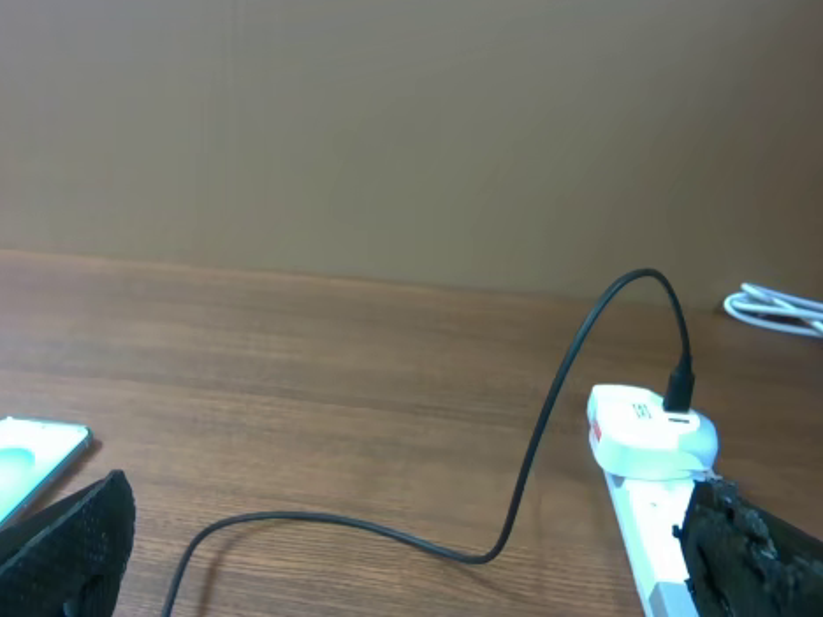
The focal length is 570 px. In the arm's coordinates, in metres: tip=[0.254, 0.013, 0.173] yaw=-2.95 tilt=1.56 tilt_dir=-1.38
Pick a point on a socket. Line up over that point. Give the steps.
Socket: pixel (653, 442)
Going straight down, the gripper lands: below the image
Offset right in the image ~ 0.151 m
Offset up in the image ~ 0.194 m
Image right, in the arm's axes = (cos(yaw), sin(yaw)) = (cos(-2.95), sin(-2.95)) = (-0.982, -0.190)
Image up, in the arm's axes = (-sin(yaw), cos(yaw)) = (0.190, -0.982)
Move = offset right * image right + offset up * image up = 0.151 * (-0.982, -0.190) + 0.194 * (0.190, -0.982) = (-0.111, -0.219) m
New position = tip + move = (0.254, 0.013) + (-0.111, -0.219) = (0.143, -0.206) m
Distance to move = sqrt((-0.111)**2 + (-0.219)**2) = 0.246 m
Lined up to begin with (within 0.02 m)? 0.246 >= 0.02, so no
